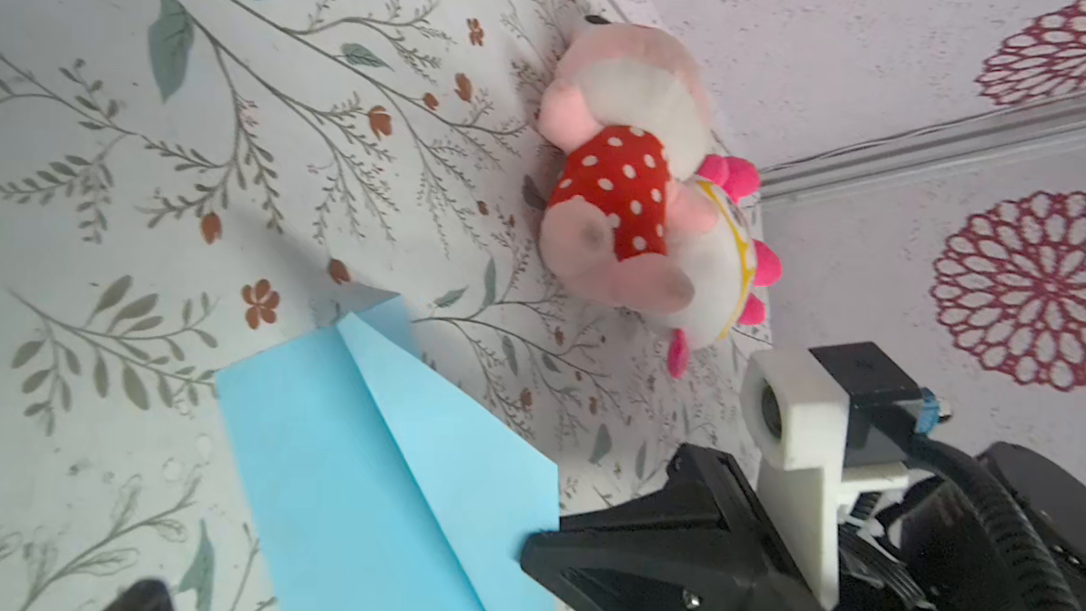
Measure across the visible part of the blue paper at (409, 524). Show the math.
True size ~ 10.7 cm
Opposite edges: (269, 565), (557, 482)
Apparent size = sqrt((557 - 269)**2 + (565 - 482)**2) = 300 px
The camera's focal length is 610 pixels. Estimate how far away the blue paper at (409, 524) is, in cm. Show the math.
Depth = focal length * true size / apparent size = 610 * 10.7 / 300 = 21.8 cm
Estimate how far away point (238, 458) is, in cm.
21.2
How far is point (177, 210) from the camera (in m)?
0.209
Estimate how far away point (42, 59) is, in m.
0.183
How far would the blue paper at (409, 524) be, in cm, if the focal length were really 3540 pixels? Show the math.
Depth = focal length * true size / apparent size = 3540 * 10.7 / 300 = 126.3 cm
